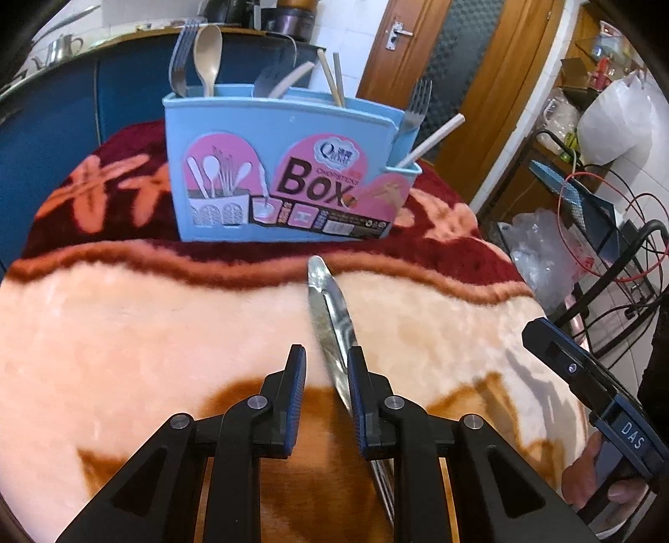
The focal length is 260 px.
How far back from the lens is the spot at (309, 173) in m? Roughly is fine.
Close to 0.16 m.
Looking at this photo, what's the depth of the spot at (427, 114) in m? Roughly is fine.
Estimated at 1.08 m.
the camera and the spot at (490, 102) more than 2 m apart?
no
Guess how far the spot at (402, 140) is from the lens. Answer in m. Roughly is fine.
About 0.20 m.
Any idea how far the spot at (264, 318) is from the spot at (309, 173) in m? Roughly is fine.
Roughly 0.10 m.
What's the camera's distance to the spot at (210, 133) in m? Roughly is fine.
About 0.12 m.
